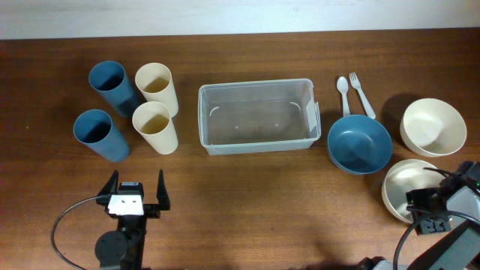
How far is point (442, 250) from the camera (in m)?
0.45
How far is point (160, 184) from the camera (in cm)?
72.8
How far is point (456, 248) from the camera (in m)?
0.44
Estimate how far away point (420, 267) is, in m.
0.47
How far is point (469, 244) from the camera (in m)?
0.44
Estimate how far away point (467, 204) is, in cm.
56.4
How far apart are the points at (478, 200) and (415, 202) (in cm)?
24.0
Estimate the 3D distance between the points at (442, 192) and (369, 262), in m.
0.20
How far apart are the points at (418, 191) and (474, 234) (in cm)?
38.4
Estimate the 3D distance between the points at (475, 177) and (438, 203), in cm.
8.8
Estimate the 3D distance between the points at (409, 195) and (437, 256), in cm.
40.8
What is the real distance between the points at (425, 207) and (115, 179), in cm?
68.5
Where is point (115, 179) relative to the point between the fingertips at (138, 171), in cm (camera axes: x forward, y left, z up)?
-0.7, 4.8, -1.7
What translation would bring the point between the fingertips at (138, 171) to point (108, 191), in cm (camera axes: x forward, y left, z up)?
-5.3, 4.7, -3.7
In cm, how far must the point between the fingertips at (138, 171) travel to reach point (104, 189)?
8.2
